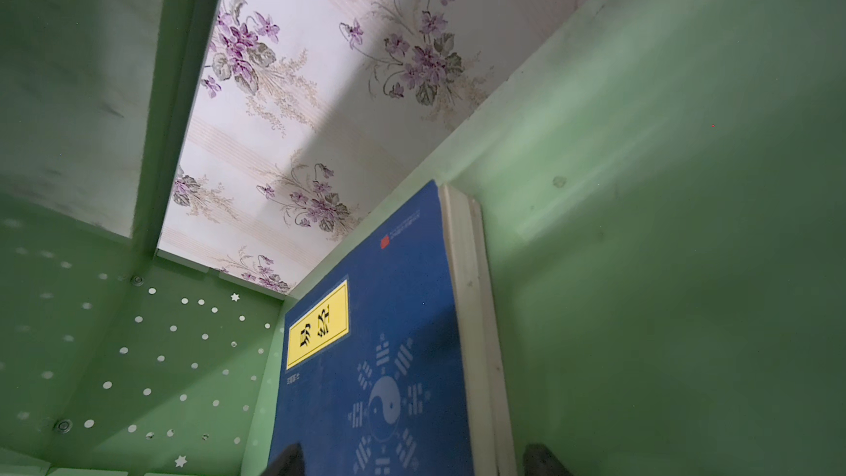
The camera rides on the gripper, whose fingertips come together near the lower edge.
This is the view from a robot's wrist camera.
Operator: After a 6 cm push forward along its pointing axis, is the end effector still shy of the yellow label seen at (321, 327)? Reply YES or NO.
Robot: YES.
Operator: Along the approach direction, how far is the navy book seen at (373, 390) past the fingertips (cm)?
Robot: Around 5.2 cm.
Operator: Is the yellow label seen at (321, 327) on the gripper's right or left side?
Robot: Left.
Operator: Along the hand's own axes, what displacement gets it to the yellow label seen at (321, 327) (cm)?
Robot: 5.9 cm to the left, then 4.0 cm down, then 11.8 cm forward.
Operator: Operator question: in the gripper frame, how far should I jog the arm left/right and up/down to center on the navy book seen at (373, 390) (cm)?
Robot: 1.7 cm to the left, then 2.6 cm down.
